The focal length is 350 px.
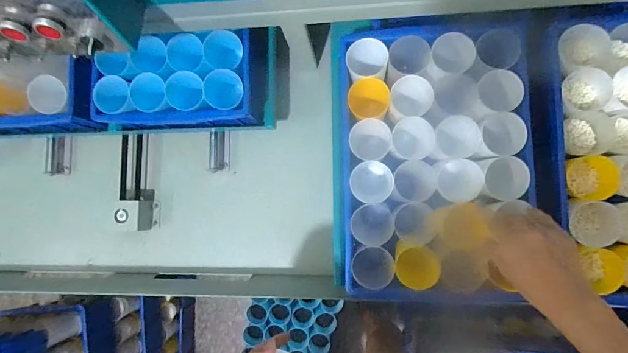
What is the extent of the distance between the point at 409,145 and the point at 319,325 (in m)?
0.634

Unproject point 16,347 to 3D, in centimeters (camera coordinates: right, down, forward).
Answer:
(-61.9, 35.6, 73.9)

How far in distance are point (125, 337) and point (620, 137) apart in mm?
1182

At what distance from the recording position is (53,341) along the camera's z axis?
2.601ft

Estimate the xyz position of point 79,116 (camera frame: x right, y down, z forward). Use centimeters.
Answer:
(-45.3, -11.6, 68.6)

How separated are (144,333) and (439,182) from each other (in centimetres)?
93.3

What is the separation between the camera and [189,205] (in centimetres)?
77.7

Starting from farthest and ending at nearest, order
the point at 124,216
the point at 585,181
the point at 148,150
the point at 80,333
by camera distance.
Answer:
the point at 80,333 → the point at 148,150 → the point at 124,216 → the point at 585,181

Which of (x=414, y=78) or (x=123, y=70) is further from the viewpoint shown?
(x=123, y=70)

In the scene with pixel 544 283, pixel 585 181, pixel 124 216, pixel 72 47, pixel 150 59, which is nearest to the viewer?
pixel 544 283

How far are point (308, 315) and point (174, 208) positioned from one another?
1.741 feet

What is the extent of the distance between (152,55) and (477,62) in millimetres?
536

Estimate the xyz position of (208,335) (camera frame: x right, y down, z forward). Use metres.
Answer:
(-0.380, 0.571, 1.275)

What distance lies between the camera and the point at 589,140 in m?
0.529

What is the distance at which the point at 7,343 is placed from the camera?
72.4 centimetres

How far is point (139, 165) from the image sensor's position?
2.488 feet

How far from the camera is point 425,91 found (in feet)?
1.792

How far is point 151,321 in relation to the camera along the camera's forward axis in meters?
1.056

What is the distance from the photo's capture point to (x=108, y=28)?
1.457 feet

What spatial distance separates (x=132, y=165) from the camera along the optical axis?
0.754 m

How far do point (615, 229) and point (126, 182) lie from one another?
858 millimetres

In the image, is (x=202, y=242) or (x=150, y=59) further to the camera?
(x=202, y=242)

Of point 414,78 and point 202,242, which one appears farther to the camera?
point 202,242
